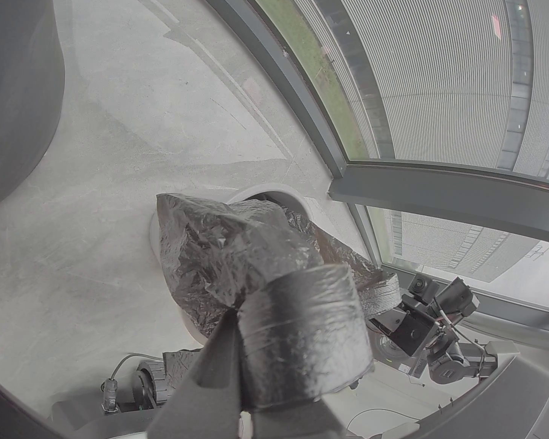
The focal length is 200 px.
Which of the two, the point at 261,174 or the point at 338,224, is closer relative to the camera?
the point at 261,174

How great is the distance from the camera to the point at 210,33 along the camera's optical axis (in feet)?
1.062

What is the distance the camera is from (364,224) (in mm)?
1134

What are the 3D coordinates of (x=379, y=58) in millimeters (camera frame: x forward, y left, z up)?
(372, -279, 387)

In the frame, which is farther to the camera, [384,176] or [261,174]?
[384,176]

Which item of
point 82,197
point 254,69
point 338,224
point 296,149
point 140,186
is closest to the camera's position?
point 82,197

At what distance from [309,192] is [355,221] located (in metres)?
0.532

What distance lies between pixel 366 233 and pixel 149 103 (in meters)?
1.271

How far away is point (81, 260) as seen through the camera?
24.2 cm

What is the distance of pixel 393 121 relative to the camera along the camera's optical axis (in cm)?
53.3

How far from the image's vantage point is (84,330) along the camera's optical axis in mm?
252

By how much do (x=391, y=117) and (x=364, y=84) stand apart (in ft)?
0.442

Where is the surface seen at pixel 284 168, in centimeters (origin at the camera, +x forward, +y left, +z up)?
(59.4, -3.4, 15.6)

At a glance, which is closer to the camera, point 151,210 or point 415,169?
point 151,210

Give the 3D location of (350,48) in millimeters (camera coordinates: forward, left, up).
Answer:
(381, -210, 420)

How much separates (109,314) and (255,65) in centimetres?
69.6

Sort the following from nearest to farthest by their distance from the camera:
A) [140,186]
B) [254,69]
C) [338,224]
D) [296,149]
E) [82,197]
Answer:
[82,197], [140,186], [254,69], [296,149], [338,224]

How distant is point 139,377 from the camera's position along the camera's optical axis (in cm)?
31.0

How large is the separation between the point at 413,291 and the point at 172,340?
52.6 cm

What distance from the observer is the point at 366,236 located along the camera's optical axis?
1246 millimetres

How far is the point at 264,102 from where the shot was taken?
484 millimetres

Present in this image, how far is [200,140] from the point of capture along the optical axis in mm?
375

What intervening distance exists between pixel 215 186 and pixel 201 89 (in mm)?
220
